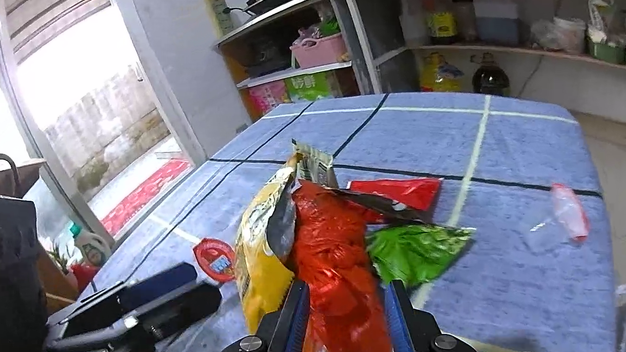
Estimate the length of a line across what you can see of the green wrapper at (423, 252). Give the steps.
Actual span ≈ 4.0 cm
Endpoints: (419, 224), (427, 281)
Span in the image = √((427 - 419)² + (281 - 224)²) = 58 px
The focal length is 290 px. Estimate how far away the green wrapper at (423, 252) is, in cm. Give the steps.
Distance = focal length × actual span / span in the image = 290 × 4.0 / 58 = 20.0 cm
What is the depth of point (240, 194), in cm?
35.2
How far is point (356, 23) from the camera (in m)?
0.739
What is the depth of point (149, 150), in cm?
308.2
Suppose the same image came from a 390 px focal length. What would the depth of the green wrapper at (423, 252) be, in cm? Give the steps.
Distance = focal length × actual span / span in the image = 390 × 4.0 / 58 = 26.9 cm
